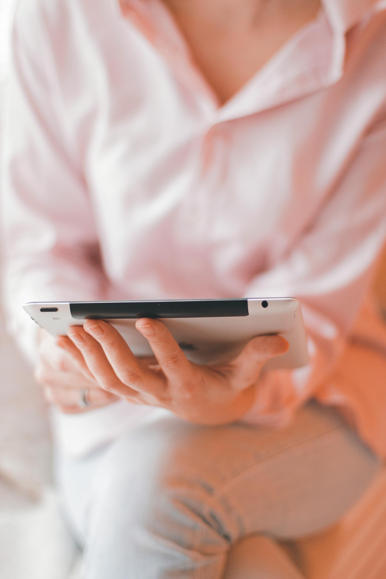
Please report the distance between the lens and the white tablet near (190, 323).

18 in or so.

